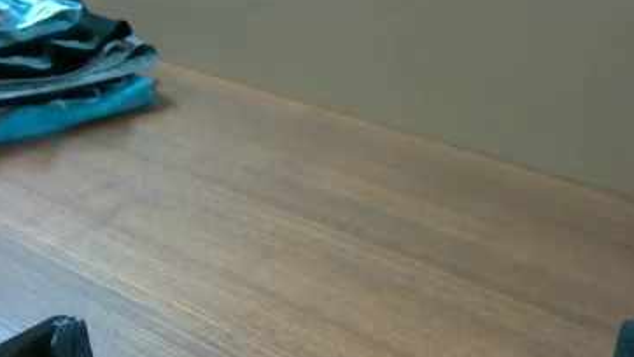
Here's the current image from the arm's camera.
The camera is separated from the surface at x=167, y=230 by 45.1 cm.
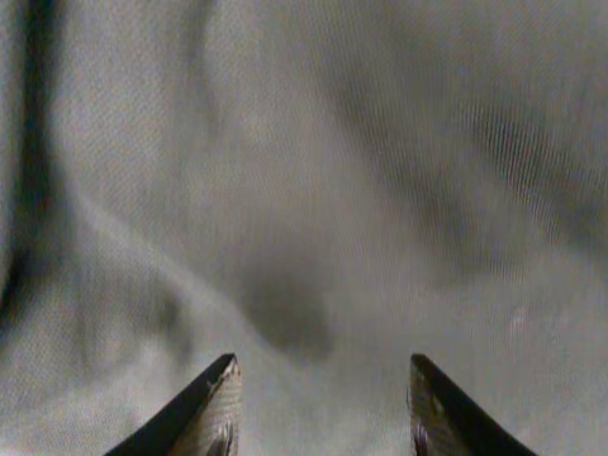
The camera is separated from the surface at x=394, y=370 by 13.3 cm.
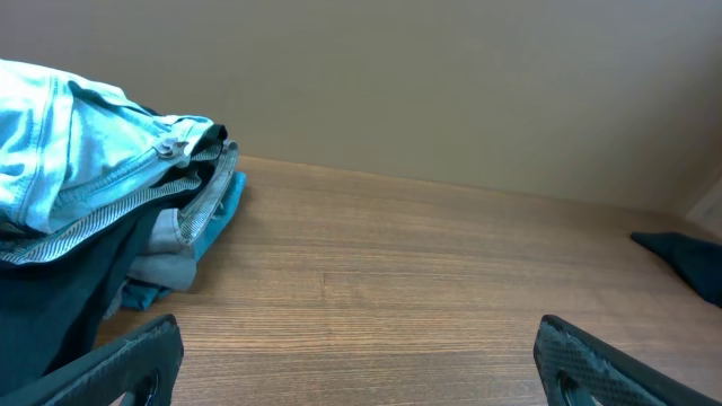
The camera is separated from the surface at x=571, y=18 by 58.1 cm.
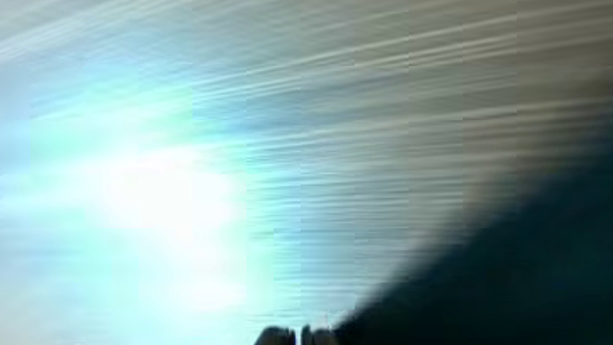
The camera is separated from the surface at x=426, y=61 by 17.3 cm.
